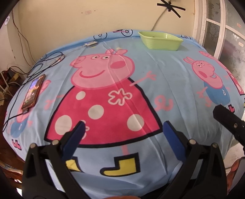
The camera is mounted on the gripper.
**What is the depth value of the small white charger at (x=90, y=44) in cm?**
41.5 cm

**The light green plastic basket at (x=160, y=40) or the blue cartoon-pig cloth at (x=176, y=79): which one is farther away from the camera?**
the light green plastic basket

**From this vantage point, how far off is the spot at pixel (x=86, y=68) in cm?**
25.4 cm

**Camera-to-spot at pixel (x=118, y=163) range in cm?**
10.1 cm

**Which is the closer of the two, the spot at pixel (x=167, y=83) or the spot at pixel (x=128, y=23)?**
the spot at pixel (x=167, y=83)

